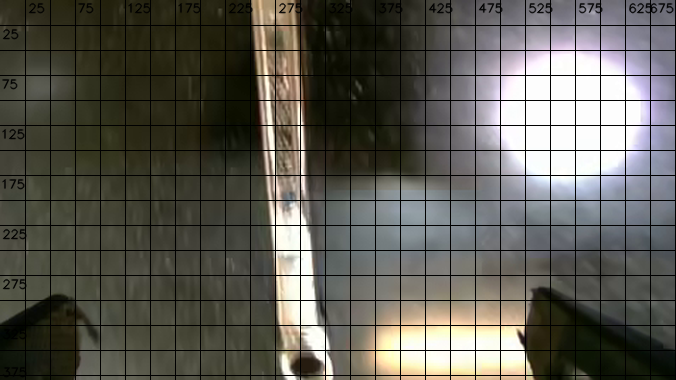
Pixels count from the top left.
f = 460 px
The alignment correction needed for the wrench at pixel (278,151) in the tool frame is 8 mm left and 10 mm up.
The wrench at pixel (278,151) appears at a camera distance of 145 mm.
